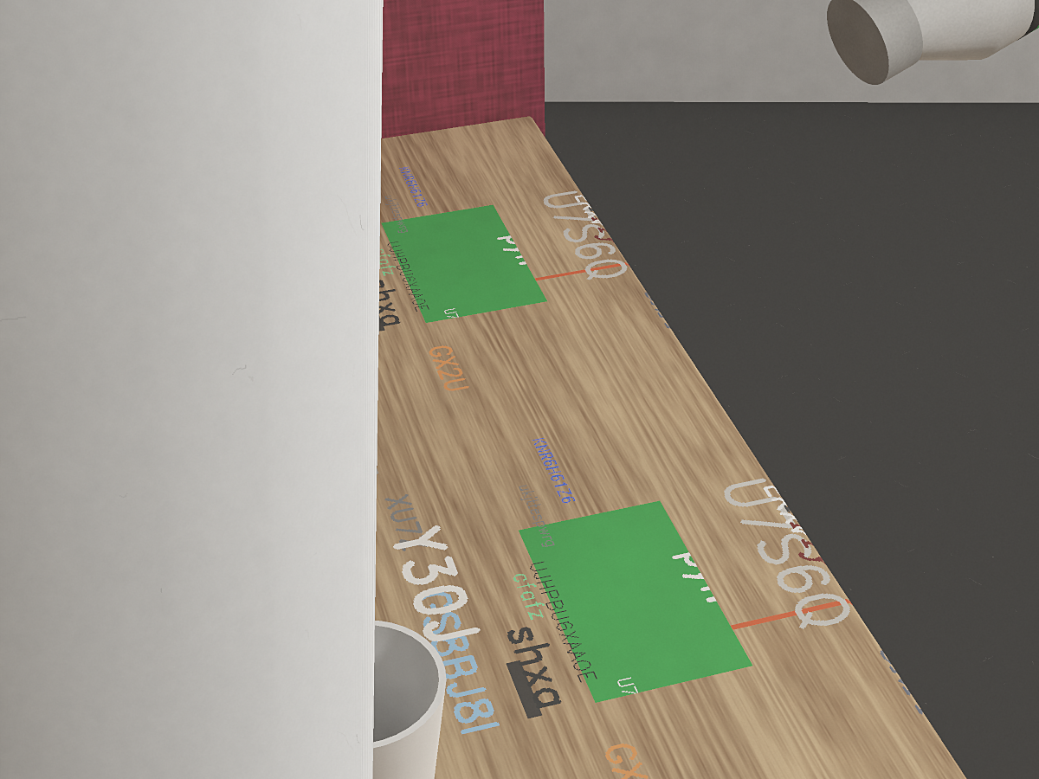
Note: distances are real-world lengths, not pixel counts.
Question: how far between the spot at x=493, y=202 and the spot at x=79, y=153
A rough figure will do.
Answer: Roughly 1.01 meters

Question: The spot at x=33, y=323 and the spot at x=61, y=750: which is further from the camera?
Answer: The spot at x=61, y=750

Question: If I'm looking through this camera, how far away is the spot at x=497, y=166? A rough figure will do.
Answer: Roughly 1.19 meters

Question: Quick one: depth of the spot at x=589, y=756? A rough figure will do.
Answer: Roughly 0.75 meters

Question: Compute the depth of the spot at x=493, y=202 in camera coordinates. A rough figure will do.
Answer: Roughly 1.15 meters

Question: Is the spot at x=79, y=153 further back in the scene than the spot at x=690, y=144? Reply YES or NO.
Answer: NO

